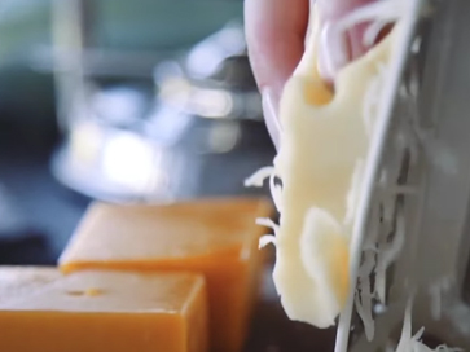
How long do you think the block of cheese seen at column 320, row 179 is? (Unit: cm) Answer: approx. 8.8 centimeters
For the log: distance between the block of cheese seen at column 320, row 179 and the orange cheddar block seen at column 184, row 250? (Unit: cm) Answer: approx. 11.9 centimeters
